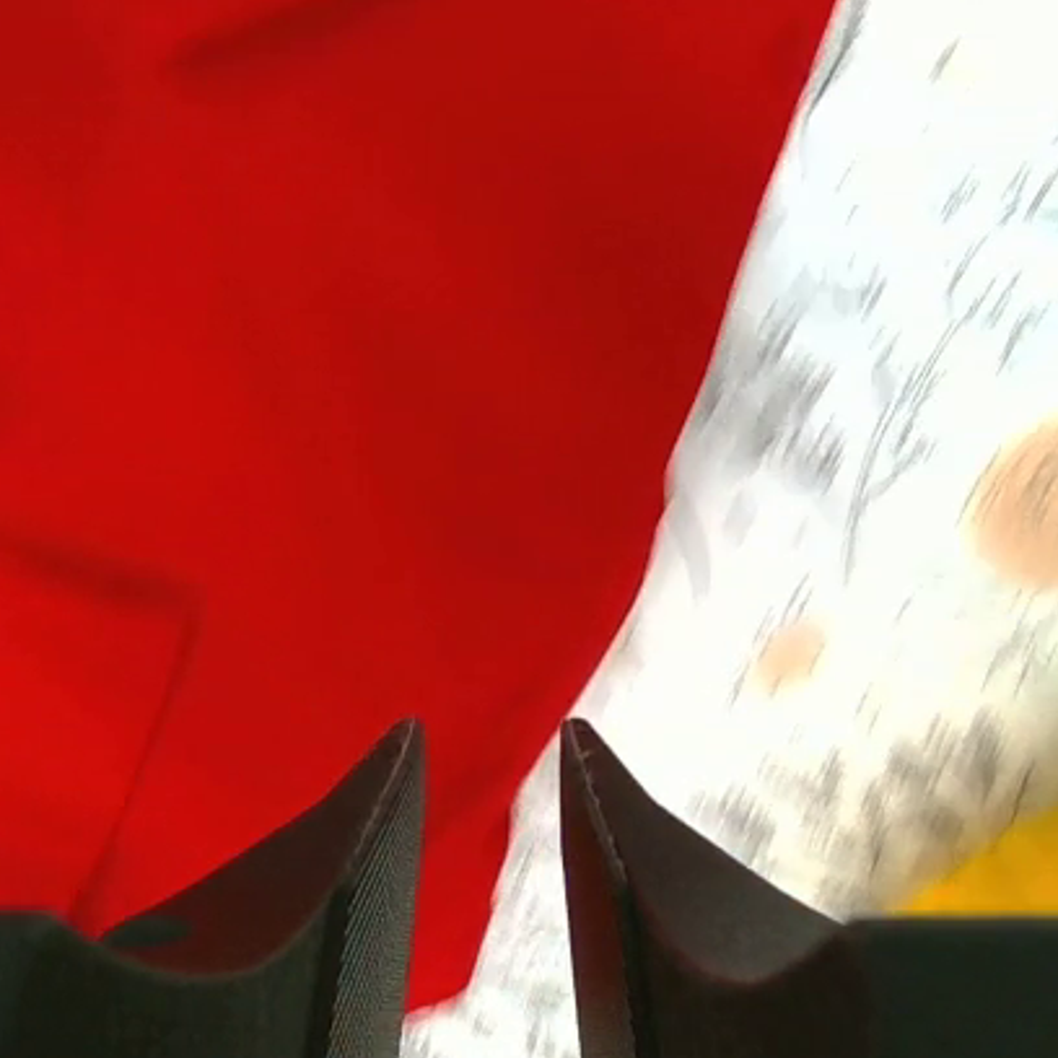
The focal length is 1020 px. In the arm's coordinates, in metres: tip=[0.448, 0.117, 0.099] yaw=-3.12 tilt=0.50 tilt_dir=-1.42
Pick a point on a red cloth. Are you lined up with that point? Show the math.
Red cloth: at (182, 364)
Spot straight below the gripper: (521, 558)
Gap right in the picture ~ -0.072 m
Gap up in the picture ~ 0.042 m
Picture right, in the arm's axes = (cos(yaw), sin(yaw)) = (cos(-3.12), sin(-3.12)) = (-1.000, -0.022)
Picture up, in the arm's axes = (-sin(yaw), cos(yaw)) = (0.022, -1.000)
Move = gap right * picture right + gap up * picture up = -0.072 * (-1.000, -0.022) + 0.042 * (0.022, -1.000) = (0.073, -0.040) m
Target = tip + move = (0.448, 0.117) + (0.073, -0.040) = (0.521, 0.077) m
Length of the move = sqrt(0.073**2 + (-0.040)**2) = 0.083 m
Lined up (within 0.02 m)? 0.083 >= 0.02, so no
